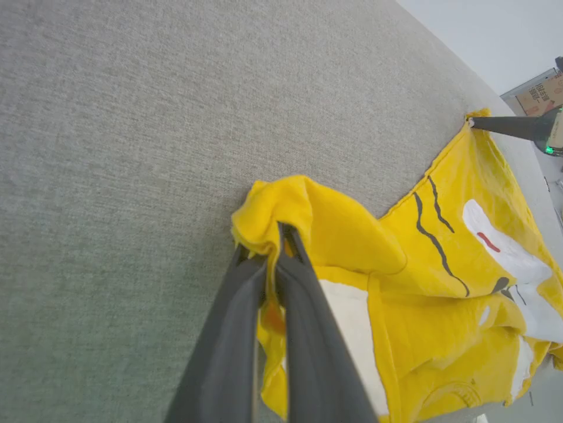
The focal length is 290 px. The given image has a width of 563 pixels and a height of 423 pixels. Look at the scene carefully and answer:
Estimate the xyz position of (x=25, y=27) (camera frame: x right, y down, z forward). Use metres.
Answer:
(-0.102, -0.074, 0.101)

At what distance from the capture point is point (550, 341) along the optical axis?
0.306m

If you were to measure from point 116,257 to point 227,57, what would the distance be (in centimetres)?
11.9

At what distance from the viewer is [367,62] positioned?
0.238 meters

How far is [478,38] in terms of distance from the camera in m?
1.144

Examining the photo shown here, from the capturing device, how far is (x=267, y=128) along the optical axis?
0.160 m

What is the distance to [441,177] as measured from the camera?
0.256 m

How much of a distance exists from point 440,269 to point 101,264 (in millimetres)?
206

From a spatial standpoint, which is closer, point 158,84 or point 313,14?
point 158,84

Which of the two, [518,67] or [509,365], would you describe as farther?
[518,67]

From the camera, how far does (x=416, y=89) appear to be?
0.281 metres

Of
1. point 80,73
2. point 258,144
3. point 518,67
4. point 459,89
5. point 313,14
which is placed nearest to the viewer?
point 80,73

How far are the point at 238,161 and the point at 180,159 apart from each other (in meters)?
0.030

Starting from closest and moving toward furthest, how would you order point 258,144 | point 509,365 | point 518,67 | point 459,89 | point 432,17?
point 258,144 < point 509,365 < point 459,89 < point 432,17 < point 518,67

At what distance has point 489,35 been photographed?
1132 millimetres

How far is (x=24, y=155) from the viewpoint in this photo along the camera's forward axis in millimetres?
95

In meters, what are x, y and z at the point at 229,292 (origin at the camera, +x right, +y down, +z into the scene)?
(-0.013, 0.020, 0.072)

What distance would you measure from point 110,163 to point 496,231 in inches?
13.05

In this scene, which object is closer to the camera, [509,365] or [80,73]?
[80,73]

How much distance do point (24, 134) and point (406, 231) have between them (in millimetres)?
215

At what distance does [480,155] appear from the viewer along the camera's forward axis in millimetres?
331

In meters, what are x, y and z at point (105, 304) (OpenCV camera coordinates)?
(-0.067, 0.036, 0.104)

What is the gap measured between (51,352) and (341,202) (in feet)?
0.425
